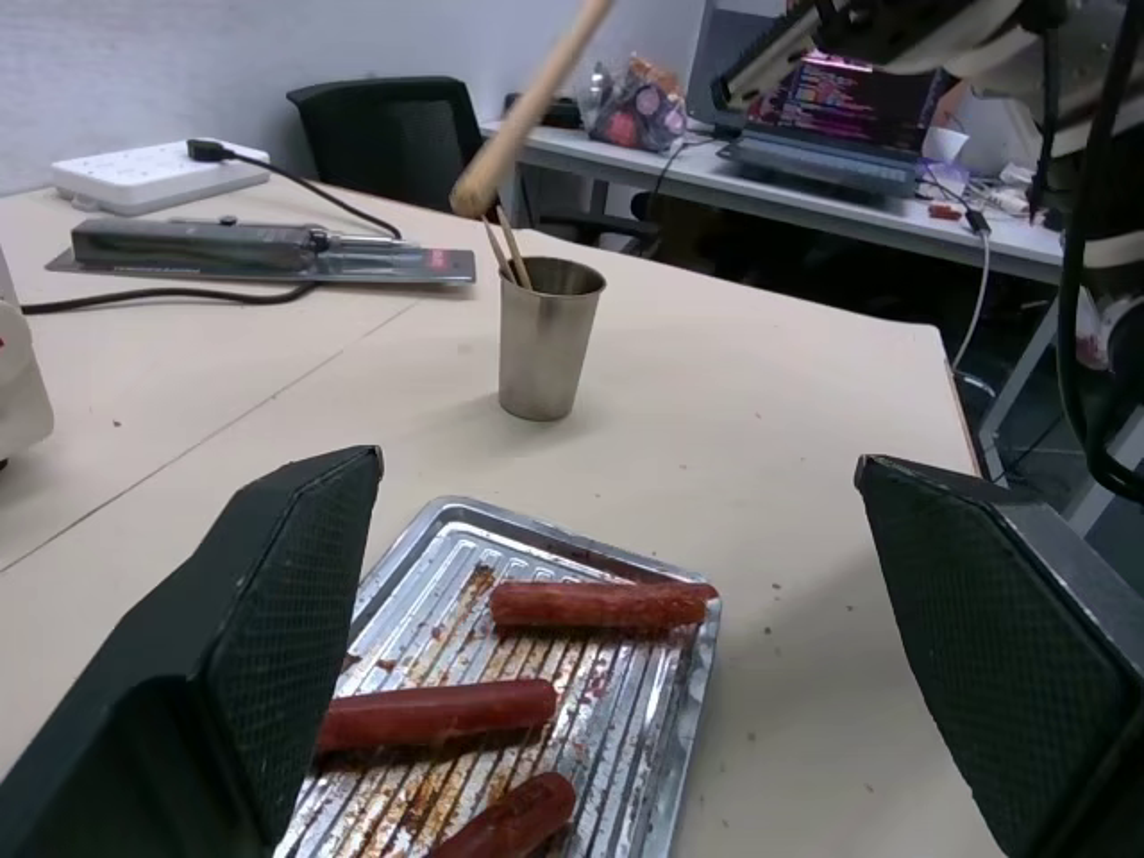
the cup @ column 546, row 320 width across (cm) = 5
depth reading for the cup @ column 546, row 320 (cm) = 40
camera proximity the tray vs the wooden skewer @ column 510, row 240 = tray
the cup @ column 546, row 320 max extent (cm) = 10
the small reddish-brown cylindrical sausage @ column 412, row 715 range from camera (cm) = 23
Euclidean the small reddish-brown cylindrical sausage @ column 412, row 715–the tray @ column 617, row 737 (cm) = 7
